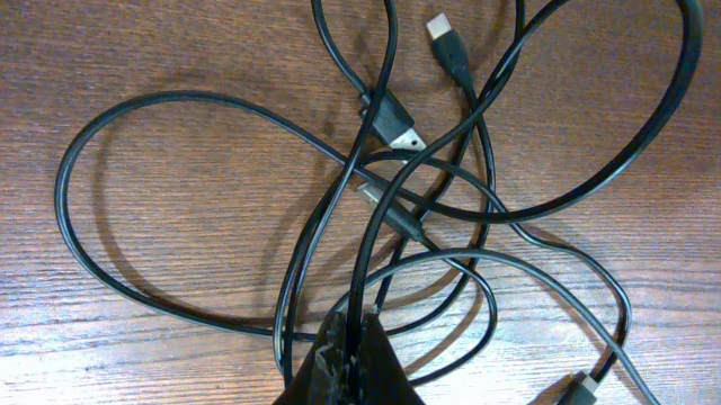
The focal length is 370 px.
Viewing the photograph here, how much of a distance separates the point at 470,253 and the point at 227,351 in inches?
4.47

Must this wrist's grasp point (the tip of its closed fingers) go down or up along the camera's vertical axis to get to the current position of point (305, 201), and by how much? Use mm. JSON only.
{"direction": "up", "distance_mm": 34}

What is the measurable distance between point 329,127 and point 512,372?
0.153 m

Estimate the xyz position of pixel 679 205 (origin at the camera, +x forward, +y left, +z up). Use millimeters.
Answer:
(185, -163, -1)

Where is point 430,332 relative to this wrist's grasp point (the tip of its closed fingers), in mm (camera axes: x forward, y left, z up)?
(77, -34, -27)

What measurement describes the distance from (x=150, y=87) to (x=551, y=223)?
18.0 centimetres

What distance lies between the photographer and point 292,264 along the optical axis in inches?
6.00

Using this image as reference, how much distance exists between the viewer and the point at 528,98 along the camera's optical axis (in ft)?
0.523

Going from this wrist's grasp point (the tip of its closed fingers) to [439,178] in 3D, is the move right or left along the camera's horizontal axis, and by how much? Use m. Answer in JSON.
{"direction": "right", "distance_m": 0.035}

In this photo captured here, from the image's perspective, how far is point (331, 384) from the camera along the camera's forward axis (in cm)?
6.1

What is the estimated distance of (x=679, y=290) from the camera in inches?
7.70

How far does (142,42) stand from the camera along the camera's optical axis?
129 millimetres

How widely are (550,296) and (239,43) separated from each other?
0.181 meters

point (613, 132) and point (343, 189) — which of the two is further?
point (613, 132)

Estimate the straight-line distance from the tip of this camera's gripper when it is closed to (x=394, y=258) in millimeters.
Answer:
67

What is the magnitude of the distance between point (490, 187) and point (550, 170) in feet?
0.104

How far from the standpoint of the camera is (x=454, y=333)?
17.5 centimetres

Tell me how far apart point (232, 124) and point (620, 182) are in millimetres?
180

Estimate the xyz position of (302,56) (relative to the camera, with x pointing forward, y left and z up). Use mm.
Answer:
(140, 23, 56)

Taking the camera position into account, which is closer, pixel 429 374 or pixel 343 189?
pixel 343 189

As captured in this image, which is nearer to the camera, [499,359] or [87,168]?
[87,168]

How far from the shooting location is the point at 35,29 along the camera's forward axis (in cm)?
12.3

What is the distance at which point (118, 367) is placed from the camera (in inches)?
5.87

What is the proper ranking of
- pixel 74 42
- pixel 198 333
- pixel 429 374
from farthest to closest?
1. pixel 429 374
2. pixel 198 333
3. pixel 74 42

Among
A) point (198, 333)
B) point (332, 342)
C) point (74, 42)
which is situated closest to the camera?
point (332, 342)

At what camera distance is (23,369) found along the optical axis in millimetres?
142

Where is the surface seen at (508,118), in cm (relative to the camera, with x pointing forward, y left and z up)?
(15.9, -6.4, 3.7)
